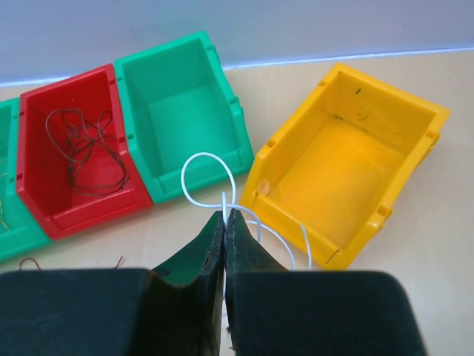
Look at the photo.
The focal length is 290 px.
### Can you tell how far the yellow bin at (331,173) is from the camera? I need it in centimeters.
33.2

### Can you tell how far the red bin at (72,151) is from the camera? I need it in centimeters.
39.6

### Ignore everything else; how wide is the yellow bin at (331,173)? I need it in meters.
0.118

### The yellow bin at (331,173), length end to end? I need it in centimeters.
18.1

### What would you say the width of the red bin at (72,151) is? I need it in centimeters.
11.7

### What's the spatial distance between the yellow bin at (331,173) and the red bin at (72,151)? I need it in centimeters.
33.9

